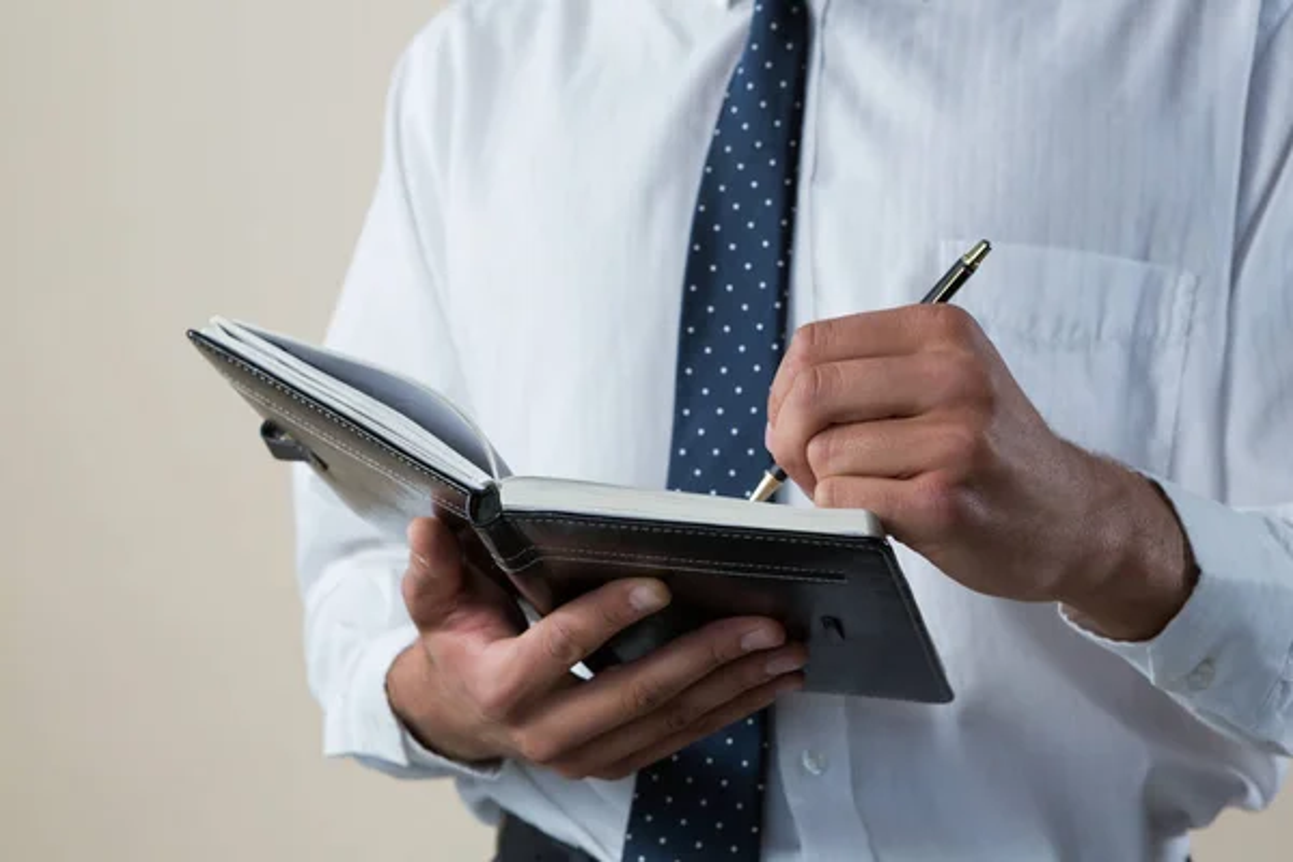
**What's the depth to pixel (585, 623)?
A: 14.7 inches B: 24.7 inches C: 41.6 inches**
C

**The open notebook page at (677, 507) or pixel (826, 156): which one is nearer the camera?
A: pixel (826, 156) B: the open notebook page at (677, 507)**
B

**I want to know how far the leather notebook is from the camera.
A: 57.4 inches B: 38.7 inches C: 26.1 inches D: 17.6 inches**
B

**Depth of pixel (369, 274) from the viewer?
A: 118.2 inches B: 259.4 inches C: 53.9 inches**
C

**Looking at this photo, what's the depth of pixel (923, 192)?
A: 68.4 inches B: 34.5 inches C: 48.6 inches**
C

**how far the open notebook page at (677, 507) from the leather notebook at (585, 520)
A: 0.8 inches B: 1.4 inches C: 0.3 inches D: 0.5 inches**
B

